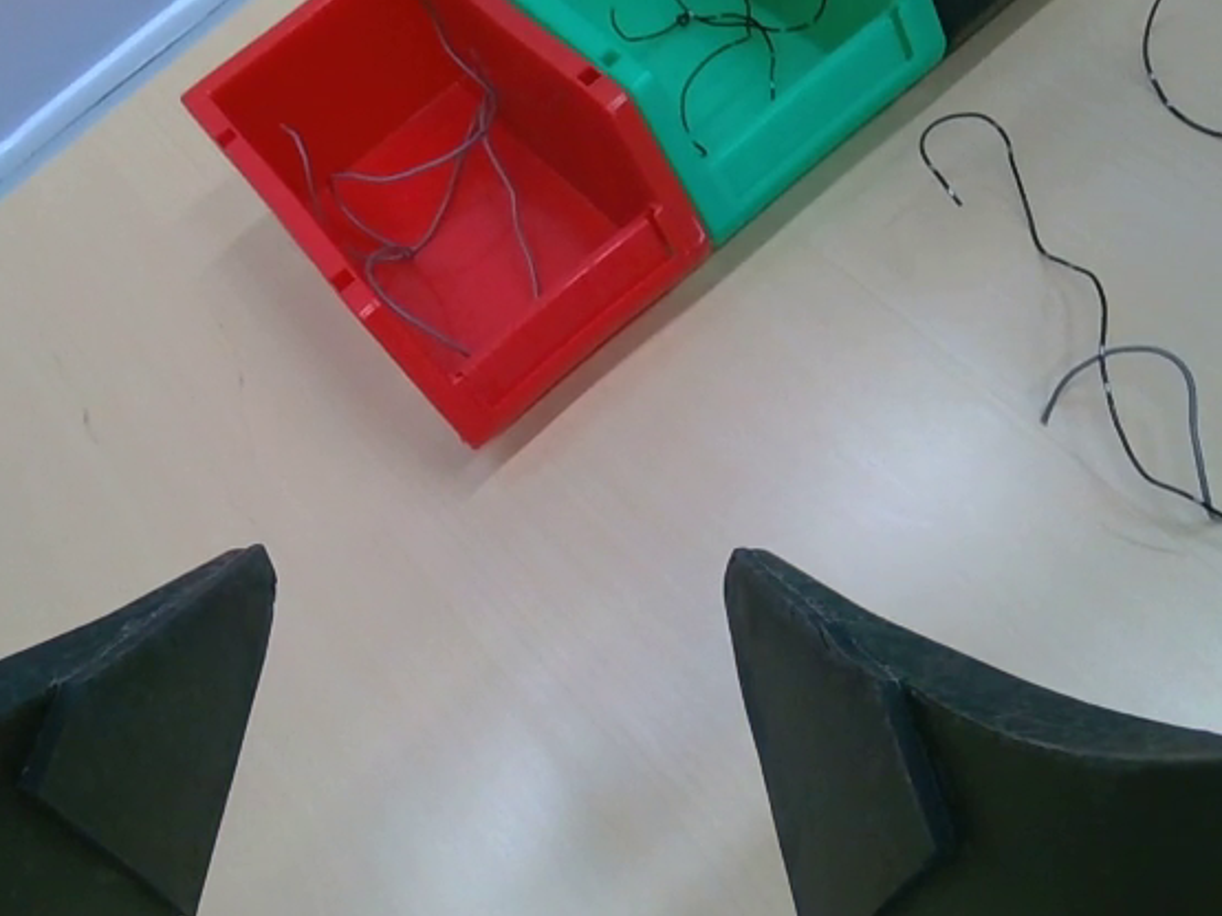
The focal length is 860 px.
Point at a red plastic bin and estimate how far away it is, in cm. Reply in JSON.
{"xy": [355, 71], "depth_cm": 37.0}
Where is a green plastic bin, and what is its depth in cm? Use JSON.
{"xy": [751, 139], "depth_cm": 31.6}
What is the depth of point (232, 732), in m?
0.13
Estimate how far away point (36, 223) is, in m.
0.45
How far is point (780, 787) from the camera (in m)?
0.12
